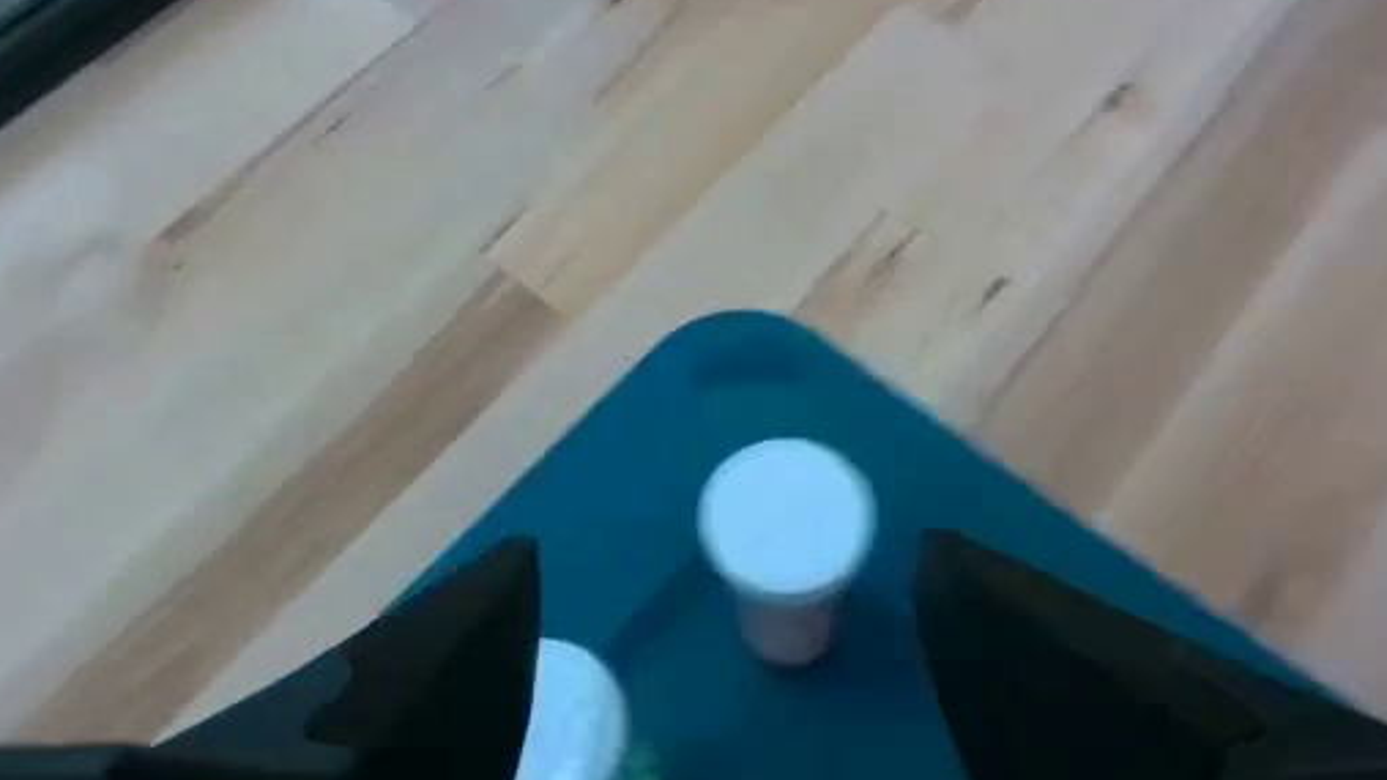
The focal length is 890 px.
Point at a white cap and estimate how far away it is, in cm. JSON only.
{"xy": [786, 504], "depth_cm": 14.1}
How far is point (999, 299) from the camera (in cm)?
22.4
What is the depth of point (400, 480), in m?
0.226
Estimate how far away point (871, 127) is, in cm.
25.7
